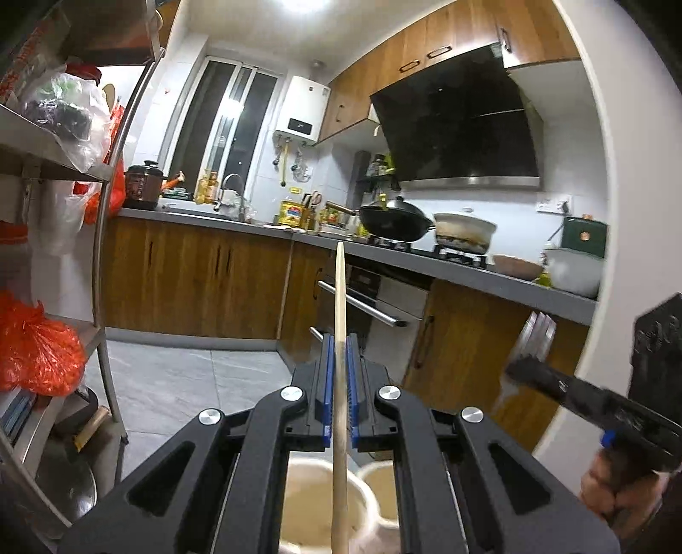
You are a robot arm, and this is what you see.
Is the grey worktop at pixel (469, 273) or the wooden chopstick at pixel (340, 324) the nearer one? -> The wooden chopstick, I think.
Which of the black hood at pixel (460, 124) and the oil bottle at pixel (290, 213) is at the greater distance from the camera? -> The oil bottle lies farther out.
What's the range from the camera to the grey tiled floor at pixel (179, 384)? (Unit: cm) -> 104.0 cm or so.
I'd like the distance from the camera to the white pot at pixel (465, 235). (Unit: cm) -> Somewhere near 80.2 cm.
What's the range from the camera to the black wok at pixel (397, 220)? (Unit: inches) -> That's 43.6 in.
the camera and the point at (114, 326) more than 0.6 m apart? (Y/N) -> Y
